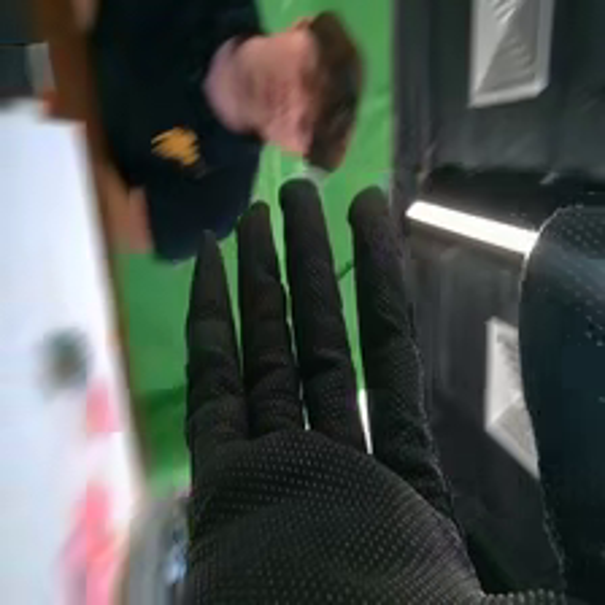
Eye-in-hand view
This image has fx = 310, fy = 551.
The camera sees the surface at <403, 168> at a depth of 9.3 feet.
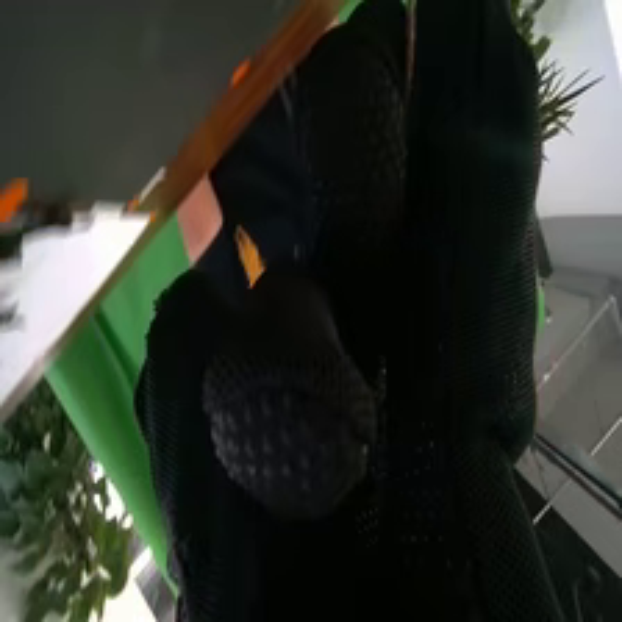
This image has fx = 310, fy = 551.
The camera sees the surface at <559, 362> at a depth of 10.3 feet.
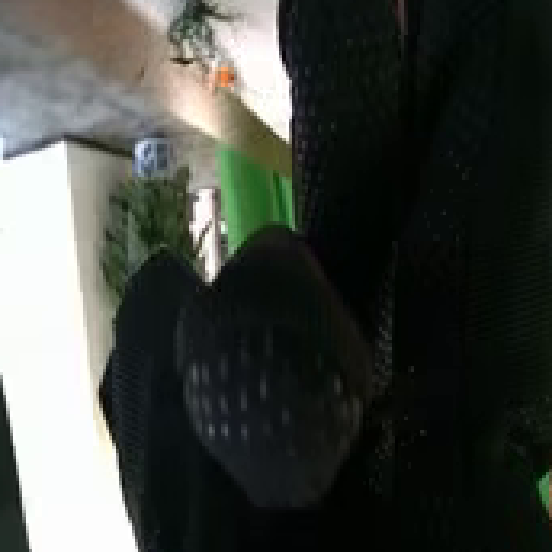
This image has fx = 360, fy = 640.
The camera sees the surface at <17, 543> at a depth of 2.4 feet.
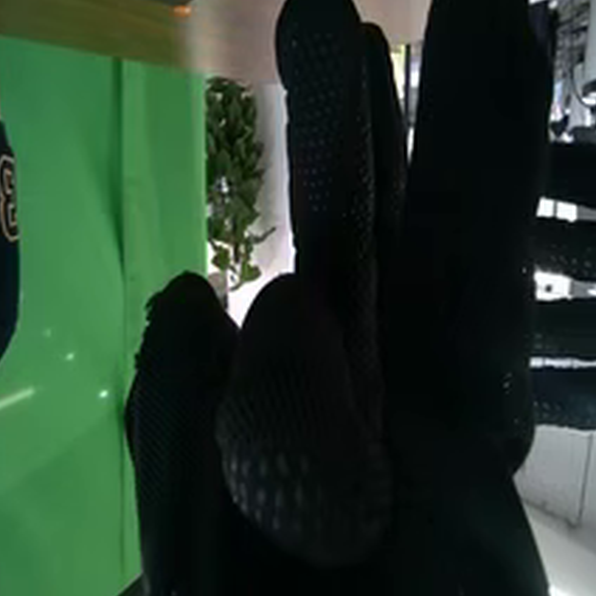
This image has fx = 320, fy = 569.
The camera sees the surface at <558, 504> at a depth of 7.8 feet.
